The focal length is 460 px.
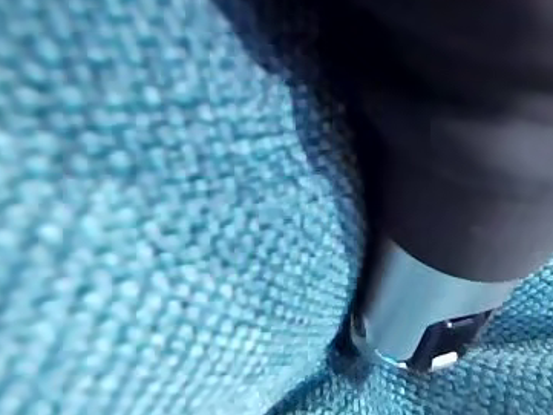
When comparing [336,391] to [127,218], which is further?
[336,391]

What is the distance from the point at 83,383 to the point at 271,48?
4.6cm

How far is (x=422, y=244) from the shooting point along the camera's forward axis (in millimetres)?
68

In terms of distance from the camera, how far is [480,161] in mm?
58

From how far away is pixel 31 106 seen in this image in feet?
0.168

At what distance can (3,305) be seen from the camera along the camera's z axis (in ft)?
0.173

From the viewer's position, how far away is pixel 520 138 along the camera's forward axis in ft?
0.183

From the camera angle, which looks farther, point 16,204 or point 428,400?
point 428,400

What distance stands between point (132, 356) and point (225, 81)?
0.035 meters

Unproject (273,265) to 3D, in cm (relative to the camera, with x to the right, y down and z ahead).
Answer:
(0.0, 0.8, 6.8)

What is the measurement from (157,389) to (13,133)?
3.5 centimetres

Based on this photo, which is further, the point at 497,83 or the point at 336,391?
the point at 336,391

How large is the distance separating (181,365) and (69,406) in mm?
13

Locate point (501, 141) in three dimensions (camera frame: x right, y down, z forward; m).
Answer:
(0.029, -0.009, 0.056)

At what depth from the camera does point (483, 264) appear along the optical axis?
2.63 inches

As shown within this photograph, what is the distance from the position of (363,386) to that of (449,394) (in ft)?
0.050

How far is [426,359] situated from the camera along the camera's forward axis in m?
0.078

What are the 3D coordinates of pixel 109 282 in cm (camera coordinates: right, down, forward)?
(-1.9, 0.8, 5.7)

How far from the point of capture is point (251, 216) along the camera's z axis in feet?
0.214

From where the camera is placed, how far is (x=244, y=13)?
59mm

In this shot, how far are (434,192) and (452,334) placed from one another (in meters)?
0.025
